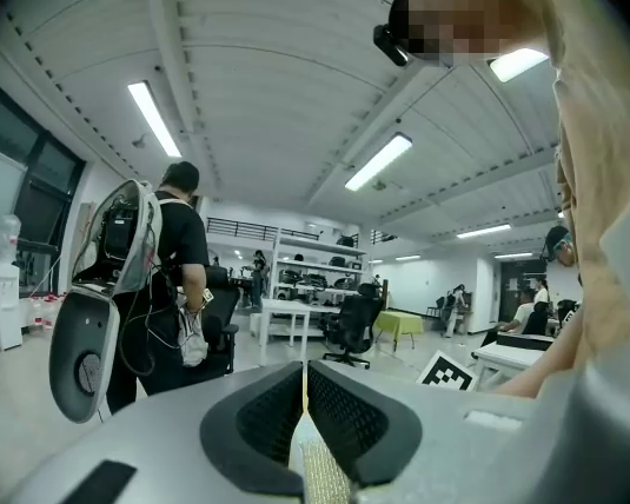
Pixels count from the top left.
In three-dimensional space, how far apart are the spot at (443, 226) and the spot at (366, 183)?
Approx. 2.84m
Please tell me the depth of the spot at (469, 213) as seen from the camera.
Approx. 3.33m
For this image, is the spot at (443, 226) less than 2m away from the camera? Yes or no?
No
